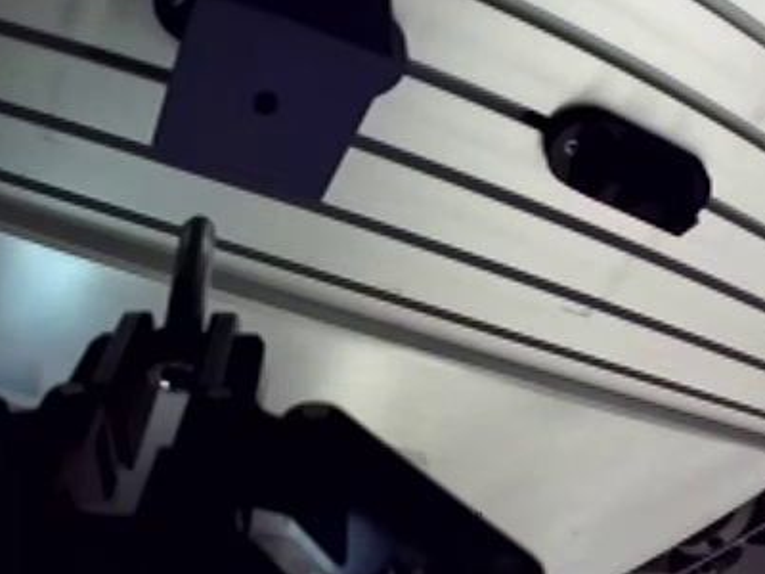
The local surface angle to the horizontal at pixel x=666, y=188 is 69 deg.
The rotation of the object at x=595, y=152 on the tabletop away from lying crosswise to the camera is 10 deg.
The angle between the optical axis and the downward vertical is 45 deg.
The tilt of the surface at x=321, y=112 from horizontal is 1 deg.
